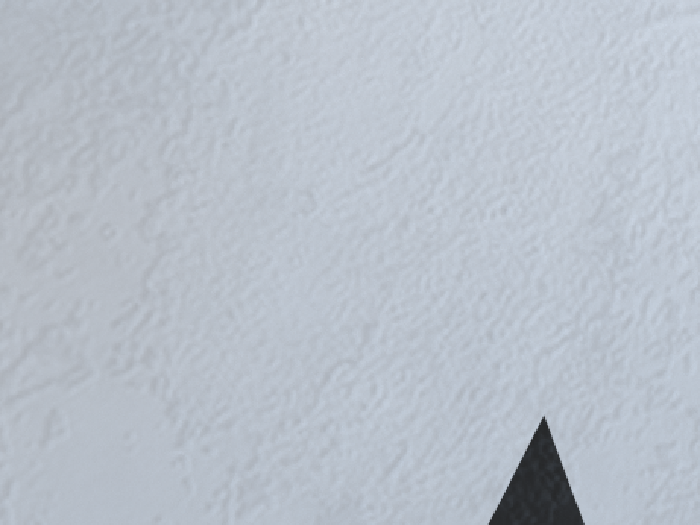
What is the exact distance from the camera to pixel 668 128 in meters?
0.67

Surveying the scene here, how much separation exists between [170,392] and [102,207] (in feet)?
0.28

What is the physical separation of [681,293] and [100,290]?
0.27 meters

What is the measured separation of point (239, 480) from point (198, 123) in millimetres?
158

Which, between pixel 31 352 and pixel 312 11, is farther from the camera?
pixel 312 11

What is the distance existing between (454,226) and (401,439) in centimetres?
10

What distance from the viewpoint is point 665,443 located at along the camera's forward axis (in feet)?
2.06

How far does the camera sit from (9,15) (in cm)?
60

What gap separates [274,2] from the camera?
2.07 ft

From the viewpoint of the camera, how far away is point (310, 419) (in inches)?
23.3

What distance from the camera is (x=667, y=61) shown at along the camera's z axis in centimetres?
68

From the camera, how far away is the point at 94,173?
1.95ft

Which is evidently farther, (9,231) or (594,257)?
(594,257)

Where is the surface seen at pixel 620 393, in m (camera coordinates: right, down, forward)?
(0.13, 0.06, 0.63)

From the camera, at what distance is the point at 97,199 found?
591mm

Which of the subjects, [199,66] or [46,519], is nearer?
[46,519]

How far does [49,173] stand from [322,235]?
0.39 feet

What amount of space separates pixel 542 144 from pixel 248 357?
18 cm

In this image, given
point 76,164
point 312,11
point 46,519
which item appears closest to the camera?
point 46,519

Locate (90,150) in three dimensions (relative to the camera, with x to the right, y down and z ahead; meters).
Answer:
(-0.11, -0.05, 0.60)

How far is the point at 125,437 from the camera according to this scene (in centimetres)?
57

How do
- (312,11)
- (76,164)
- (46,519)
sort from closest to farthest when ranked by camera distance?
(46,519)
(76,164)
(312,11)

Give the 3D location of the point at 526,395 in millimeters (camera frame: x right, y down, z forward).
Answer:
(81, 61, 617)
